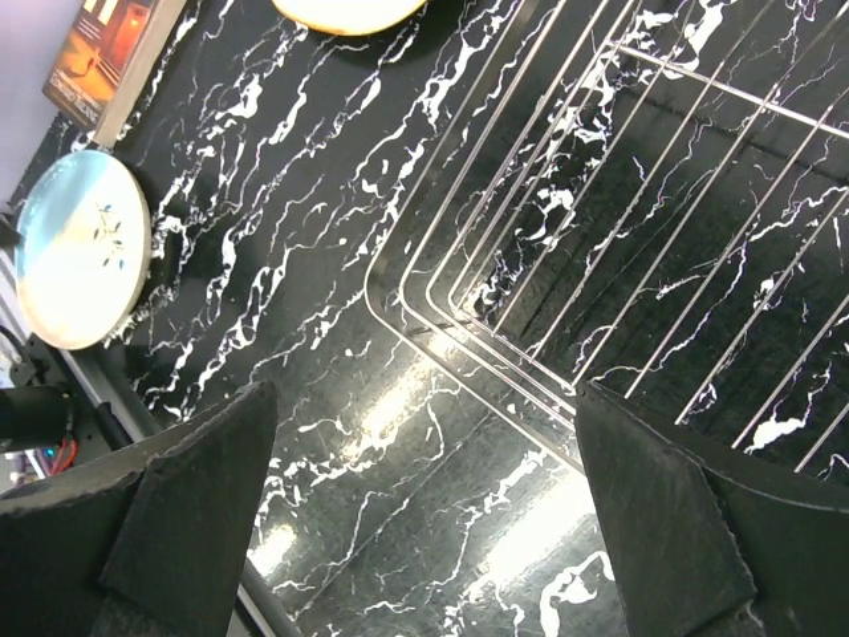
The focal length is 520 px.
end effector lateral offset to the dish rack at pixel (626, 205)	Right 13.0 cm
